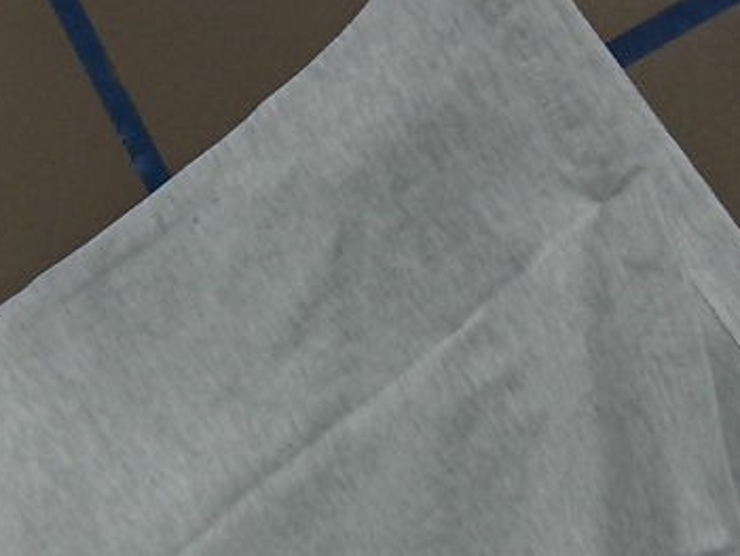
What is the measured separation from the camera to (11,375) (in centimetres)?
34.9

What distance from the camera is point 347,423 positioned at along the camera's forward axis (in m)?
0.324

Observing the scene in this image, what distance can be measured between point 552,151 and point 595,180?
16 millimetres

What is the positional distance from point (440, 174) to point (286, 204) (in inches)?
2.06

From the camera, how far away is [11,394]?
349 millimetres

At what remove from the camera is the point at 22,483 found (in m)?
0.351

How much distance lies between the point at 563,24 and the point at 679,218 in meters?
0.069

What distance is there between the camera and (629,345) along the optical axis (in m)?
0.291

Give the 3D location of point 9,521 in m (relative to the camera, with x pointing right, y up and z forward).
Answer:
(-0.123, -0.084, 0.353)

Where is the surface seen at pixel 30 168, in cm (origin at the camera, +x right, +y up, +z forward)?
(-12.0, 3.9, 36.1)

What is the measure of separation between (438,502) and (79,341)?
134 mm

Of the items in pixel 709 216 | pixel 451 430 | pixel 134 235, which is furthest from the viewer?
pixel 134 235

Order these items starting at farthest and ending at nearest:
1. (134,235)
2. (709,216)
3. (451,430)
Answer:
(134,235) → (451,430) → (709,216)

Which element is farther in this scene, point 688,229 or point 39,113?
point 39,113

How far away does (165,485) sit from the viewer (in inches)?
13.57

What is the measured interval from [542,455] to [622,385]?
0.032 meters

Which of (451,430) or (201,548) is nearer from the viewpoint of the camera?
(451,430)

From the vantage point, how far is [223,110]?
13.40 inches

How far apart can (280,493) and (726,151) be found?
0.183 metres

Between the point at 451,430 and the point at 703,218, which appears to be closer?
the point at 703,218

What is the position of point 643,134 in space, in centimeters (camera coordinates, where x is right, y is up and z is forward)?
(8.4, 4.4, 29.1)

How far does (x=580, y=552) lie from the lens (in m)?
0.295

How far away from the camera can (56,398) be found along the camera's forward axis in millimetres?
348
